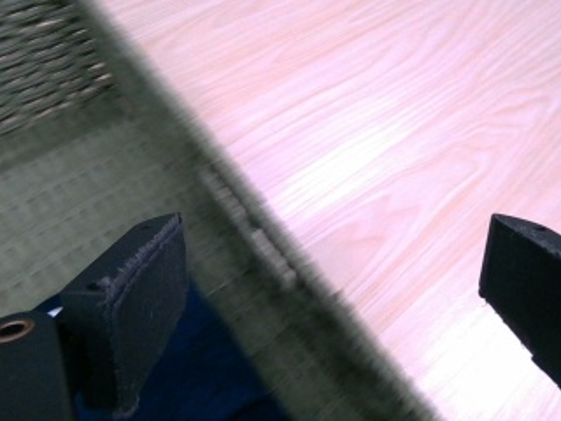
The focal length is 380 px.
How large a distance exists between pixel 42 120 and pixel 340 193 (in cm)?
23.4

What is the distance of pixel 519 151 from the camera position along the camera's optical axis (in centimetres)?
32.5

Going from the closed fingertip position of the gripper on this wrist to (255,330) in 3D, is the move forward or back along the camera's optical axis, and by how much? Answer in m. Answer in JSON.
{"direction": "forward", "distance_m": 0.128}

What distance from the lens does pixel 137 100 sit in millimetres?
269

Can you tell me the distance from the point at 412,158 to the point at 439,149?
0.089 feet

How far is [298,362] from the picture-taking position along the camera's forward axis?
0.767ft

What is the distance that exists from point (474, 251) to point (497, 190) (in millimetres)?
63

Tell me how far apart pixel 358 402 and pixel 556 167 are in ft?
0.89

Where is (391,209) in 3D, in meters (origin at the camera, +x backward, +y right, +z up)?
(-0.290, 0.086, 0.001)

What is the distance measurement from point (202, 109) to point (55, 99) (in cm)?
10.7

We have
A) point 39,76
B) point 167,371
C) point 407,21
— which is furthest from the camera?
point 407,21

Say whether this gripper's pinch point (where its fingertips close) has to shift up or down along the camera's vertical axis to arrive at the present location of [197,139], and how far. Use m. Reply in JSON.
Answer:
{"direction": "up", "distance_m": 0.040}

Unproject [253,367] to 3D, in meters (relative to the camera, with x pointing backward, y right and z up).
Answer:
(-0.229, -0.016, -0.094)

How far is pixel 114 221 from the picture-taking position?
267 millimetres

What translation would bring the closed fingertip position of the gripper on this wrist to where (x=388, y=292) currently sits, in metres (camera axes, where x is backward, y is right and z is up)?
(-0.150, 0.060, -0.050)

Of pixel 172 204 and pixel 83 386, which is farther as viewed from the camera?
pixel 172 204

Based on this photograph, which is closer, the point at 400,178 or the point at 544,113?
the point at 400,178

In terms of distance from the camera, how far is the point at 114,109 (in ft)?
1.01

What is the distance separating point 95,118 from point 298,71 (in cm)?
17.5

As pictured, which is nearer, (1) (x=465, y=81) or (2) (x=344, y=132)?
(2) (x=344, y=132)

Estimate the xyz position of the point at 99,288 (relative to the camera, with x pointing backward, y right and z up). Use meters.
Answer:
(-0.066, -0.031, -0.013)

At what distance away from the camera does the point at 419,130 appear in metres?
0.33

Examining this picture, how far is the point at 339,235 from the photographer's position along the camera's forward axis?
0.28 metres

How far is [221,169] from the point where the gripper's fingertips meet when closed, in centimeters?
7.0

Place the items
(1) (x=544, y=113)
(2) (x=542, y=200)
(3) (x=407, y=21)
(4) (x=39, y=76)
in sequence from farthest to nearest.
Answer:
(3) (x=407, y=21), (1) (x=544, y=113), (2) (x=542, y=200), (4) (x=39, y=76)

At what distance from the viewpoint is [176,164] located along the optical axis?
0.28 metres

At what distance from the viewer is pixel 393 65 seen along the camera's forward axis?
358 mm
